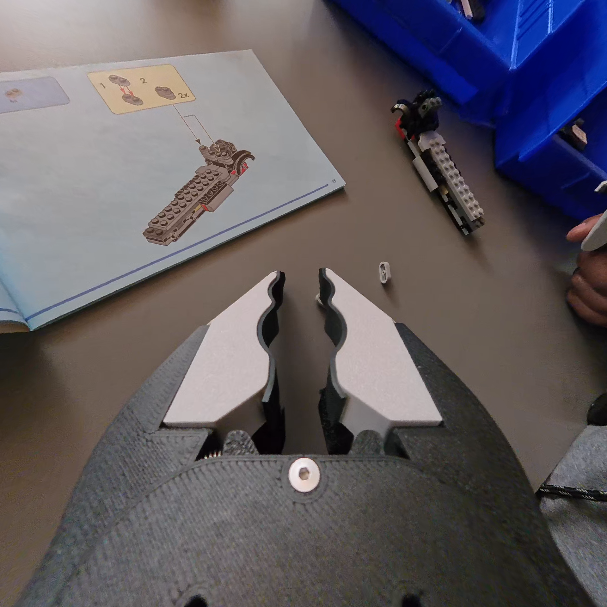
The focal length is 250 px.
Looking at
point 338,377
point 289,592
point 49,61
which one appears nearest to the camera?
point 289,592

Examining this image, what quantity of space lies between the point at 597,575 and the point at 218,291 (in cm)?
27.0

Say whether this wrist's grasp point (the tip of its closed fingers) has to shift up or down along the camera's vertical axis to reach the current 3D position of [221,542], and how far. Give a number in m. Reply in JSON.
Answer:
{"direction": "down", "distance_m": 0.056}

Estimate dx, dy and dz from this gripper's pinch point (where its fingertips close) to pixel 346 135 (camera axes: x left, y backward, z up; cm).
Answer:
(-3.5, -5.8, 12.2)

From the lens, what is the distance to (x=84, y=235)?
125 mm

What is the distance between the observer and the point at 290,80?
0.20 metres

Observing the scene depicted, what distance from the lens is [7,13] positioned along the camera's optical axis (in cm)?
13.8

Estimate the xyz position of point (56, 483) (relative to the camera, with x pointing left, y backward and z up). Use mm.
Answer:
(99, -101, -72)

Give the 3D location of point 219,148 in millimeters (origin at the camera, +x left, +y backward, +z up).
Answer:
(54, -164, 100)

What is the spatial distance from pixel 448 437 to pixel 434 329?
5.80 inches

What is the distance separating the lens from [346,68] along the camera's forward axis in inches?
9.08

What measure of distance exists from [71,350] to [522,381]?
1.001 feet

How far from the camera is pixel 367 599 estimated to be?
37mm

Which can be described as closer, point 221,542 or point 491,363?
point 221,542

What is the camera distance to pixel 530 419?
204mm

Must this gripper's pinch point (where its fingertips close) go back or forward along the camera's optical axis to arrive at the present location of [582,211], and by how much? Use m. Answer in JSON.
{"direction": "forward", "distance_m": 0.127}

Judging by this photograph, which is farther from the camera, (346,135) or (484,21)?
(484,21)

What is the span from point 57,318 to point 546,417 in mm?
339

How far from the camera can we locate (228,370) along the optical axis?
0.255 ft

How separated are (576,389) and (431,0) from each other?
1.188 ft

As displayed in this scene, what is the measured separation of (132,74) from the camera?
0.15 metres

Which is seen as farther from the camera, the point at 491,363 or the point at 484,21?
the point at 484,21

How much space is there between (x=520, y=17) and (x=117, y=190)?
42.3 cm

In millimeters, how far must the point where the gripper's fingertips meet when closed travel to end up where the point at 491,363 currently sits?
172

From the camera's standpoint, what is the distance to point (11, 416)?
10.2cm

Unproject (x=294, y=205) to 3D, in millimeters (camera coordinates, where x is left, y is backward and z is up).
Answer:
(6, -173, 66)

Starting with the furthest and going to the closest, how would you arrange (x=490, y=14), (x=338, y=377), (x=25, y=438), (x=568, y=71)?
1. (x=490, y=14)
2. (x=568, y=71)
3. (x=25, y=438)
4. (x=338, y=377)
